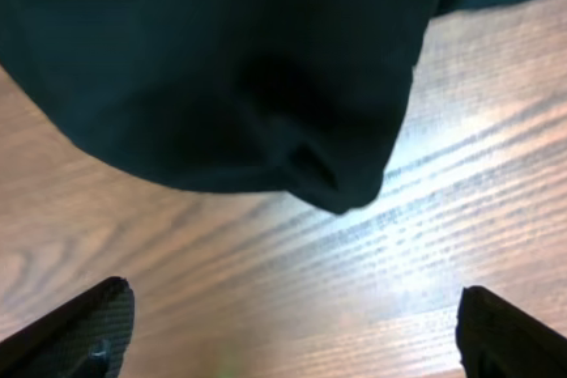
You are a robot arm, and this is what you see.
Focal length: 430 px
1. Where is the black fabric garment at <205, 37> left-right relative to the gripper fingers, and how far?
Left: 3.8cm.
2. how far up or down should you move the gripper, in its own frame, to line up on the black fabric garment at <205, 37>?
Up: 3.7cm.
3. How far ahead, along the approach direction, is the black fabric garment at <205, 37> from the gripper fingers?
11.0cm.
